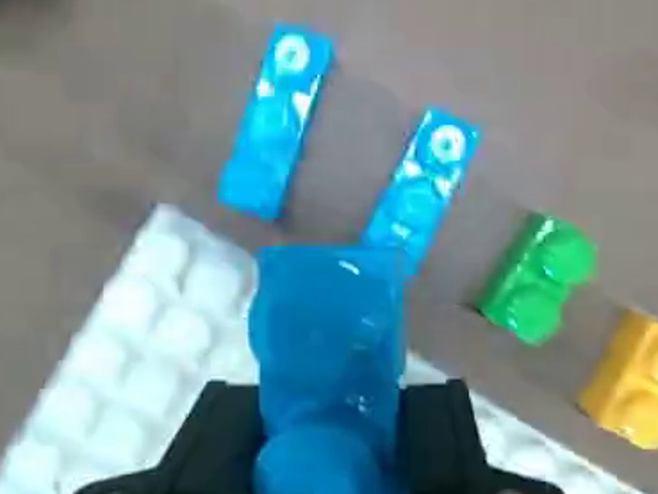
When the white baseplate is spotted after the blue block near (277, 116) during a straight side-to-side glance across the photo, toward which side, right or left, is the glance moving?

Left

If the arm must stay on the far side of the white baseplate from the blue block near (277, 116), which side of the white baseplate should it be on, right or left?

Left

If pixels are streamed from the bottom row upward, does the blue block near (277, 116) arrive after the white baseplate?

Yes

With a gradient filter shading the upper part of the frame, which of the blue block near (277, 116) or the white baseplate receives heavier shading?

The blue block

